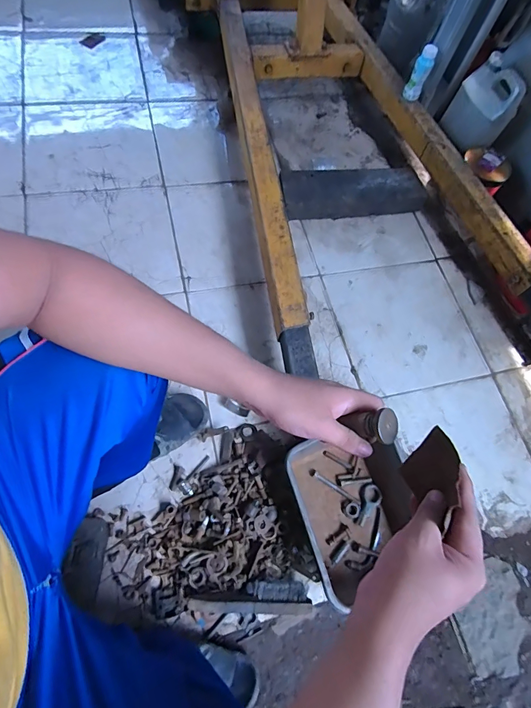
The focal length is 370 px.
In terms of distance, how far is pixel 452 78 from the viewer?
1167 mm

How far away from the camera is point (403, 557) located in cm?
31.4

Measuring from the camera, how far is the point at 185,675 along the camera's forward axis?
391 millimetres

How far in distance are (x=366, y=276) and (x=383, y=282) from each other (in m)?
0.052

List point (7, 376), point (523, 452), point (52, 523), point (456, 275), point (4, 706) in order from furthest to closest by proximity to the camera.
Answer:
1. point (456, 275)
2. point (523, 452)
3. point (52, 523)
4. point (7, 376)
5. point (4, 706)

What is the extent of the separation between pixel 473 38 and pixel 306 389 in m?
1.283

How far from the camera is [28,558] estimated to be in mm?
399

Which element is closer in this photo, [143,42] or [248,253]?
[248,253]

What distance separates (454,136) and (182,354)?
1265 mm

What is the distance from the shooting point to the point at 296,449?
31.29 inches

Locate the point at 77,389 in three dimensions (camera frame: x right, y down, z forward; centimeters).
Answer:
(-20.6, 4.0, 40.7)

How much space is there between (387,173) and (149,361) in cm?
114.0

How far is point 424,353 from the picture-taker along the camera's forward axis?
1047 millimetres

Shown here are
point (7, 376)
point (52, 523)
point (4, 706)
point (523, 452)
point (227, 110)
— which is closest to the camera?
point (4, 706)

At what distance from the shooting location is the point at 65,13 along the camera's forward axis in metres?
1.401

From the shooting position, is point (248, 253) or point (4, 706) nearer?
point (4, 706)

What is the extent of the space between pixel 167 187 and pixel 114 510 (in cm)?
91.9

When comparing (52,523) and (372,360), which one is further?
(372,360)

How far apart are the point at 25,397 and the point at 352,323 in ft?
2.778

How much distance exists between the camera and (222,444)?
2.846 feet

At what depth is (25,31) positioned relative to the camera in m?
1.318

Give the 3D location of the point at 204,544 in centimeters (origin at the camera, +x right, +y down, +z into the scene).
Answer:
(-12.7, 39.7, 77.2)

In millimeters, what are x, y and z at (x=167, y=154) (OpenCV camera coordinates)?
(-311, -635, 1199)
